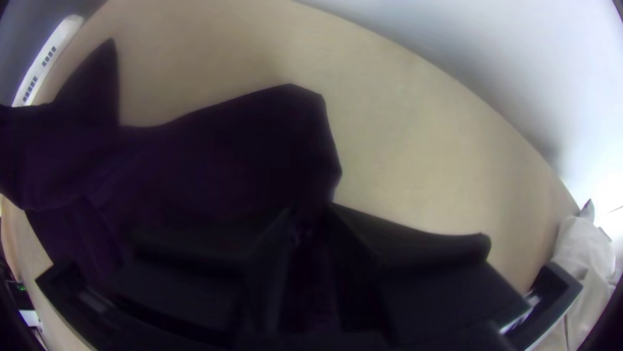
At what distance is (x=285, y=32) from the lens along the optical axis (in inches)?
8.14

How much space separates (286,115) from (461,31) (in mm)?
301

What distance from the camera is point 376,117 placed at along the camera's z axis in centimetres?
18.0

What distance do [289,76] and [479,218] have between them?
21.8 centimetres

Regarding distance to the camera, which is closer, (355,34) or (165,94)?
(165,94)

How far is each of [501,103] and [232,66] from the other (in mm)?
440

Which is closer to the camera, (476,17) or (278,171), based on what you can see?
(278,171)

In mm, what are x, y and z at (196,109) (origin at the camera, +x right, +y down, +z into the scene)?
(-94, -32, 161)

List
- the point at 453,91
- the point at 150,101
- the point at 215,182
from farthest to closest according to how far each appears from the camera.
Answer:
the point at 453,91 > the point at 150,101 > the point at 215,182

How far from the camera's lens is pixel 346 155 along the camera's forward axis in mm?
165

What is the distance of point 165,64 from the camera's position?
0.184 m

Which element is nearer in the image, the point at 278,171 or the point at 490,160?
the point at 278,171

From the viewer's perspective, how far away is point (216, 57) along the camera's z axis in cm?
18.9

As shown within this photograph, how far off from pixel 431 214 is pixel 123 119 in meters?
0.289

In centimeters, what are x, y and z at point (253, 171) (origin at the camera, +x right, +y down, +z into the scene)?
(-4.1, 1.5, 15.0)

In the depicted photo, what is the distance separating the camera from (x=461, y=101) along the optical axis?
0.653 feet

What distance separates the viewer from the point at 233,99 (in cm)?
16.8

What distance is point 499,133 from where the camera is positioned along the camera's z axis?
0.192 meters

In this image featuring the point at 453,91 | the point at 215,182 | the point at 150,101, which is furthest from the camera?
the point at 453,91

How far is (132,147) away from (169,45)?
126mm

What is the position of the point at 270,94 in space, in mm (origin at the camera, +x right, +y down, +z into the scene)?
(-33, -43, 171)

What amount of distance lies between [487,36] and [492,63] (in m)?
0.051

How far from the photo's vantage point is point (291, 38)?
204 millimetres
